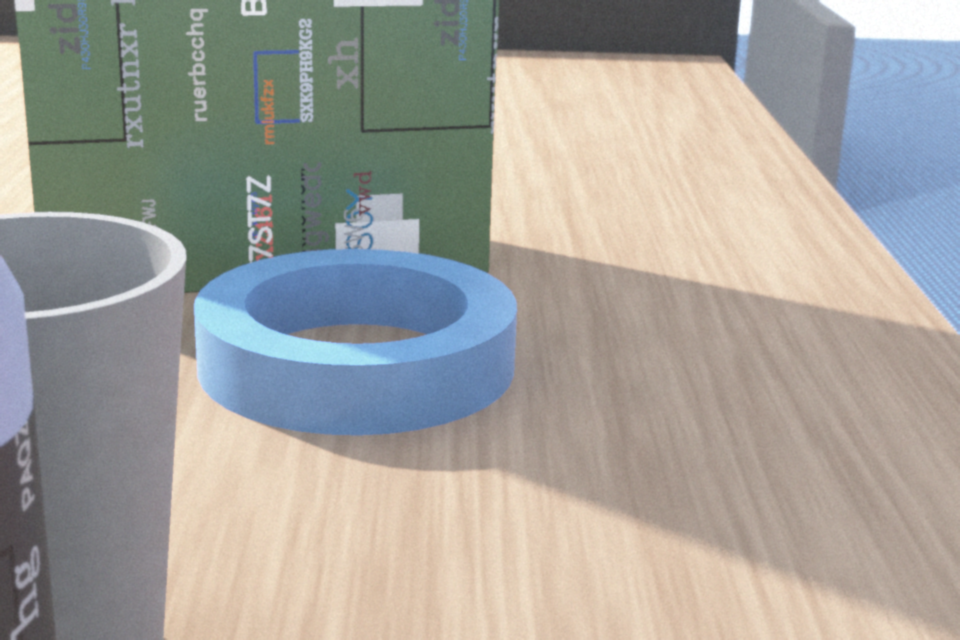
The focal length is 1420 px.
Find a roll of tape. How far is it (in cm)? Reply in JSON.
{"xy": [355, 374], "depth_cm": 43.6}
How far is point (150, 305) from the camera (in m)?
0.280
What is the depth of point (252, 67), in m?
0.529
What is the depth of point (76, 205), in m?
0.530
